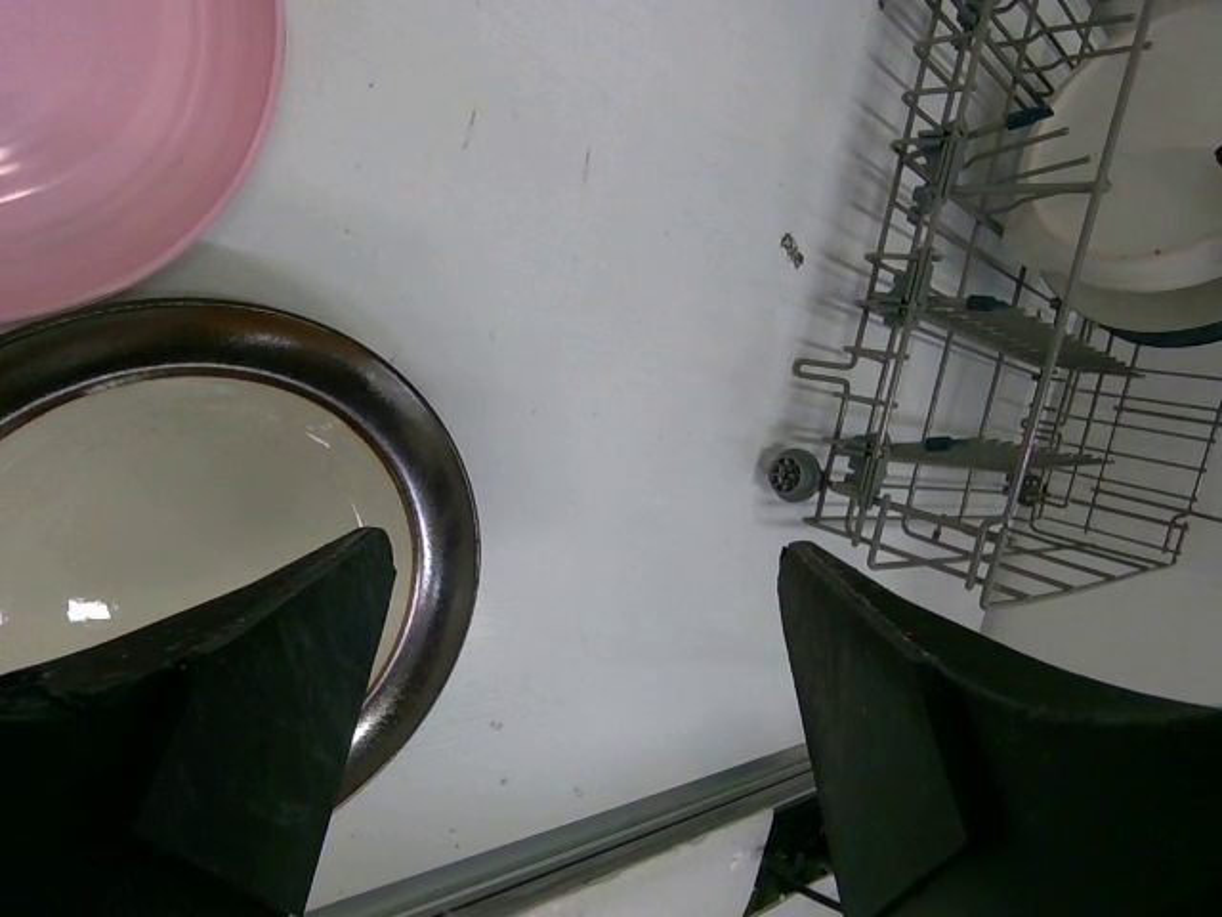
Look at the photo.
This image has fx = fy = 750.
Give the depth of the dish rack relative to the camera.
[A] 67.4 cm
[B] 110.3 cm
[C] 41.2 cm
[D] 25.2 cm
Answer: A
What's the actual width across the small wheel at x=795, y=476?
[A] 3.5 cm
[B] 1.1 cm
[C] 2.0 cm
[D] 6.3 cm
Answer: A
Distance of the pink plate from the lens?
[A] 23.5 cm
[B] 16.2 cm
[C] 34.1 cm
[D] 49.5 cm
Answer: A
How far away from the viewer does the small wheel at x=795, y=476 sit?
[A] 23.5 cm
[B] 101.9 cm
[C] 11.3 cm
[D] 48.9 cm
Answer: D
